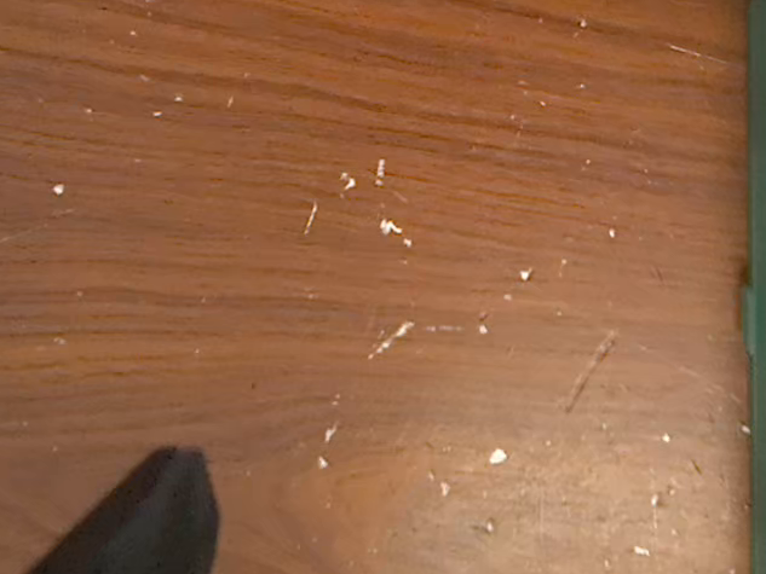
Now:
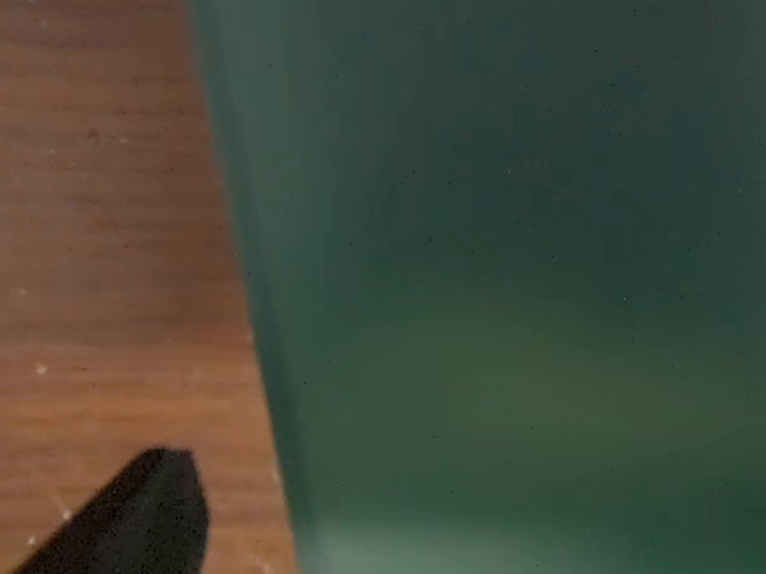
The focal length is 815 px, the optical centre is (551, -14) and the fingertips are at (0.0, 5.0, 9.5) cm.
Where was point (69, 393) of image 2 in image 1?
[617, 357]
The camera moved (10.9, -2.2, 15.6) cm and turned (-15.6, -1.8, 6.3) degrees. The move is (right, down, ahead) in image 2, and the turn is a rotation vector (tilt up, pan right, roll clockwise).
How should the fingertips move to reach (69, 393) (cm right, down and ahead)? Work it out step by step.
Same point in image 1: (617, 357)
Lens distortion: small
With the camera's turn undone = (617, 357) rotated by (15.6, 1.8, -6.3) degrees = (663, 105)
Shift in x = 663 − 69 = 594 px
Pixels from centre = 663 − 551 = 112 px
Depth = (focal length × move right − pixels from centre × move ahead) ÷ shift = (815 × 10.9 − 112 × 15.6) ÷ 594 = (8883.5 − 1747.2) ÷ 594 = 7136.3 ÷ 594 = 12.0 cm
Right of the camera ≈ -7.1 cm
Down from the camera ≈ 5.6 cm
Offset = (right, down, depth) − fingertips = (-7.1, 5.6, 12.0) − (0.0, 5.0, 9.5) = (-7.1, 0.6, 2.5) cm
Between the fingers? no
